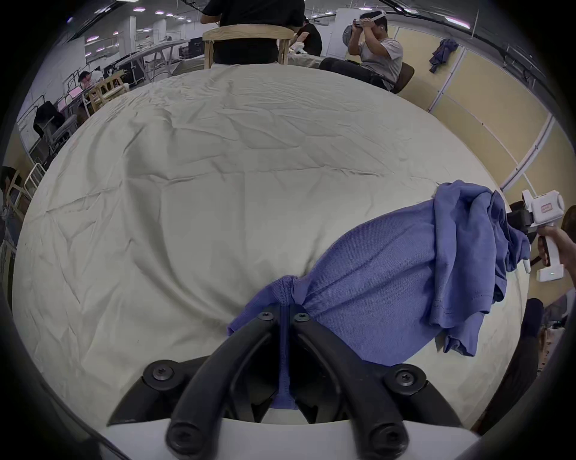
depth of the spot at pixel [261, 246]
Report lengths in mm. Digits only.

113

If you measured from the camera, how much farther would the spot at pixel [411, 109] be than the spot at pixel [254, 90] in mm? Digits only.

236

Depth to the spot at pixel [211, 138], please. Report lengths in mm. Digits only.

164

Say the depth of the spot at pixel [243, 160]. Report lengths in mm. Digits only.

150

Has the spot at pixel [204, 157] got more than 310 millimeters of space between it and the camera?

No

Say the depth of the spot at pixel [405, 307]. Report lengths in mm. Digits only.

138

how far is the spot at pixel [254, 90] from the spot at pixel [211, 138] in real life
Report lengths in mm. Digits only.

202

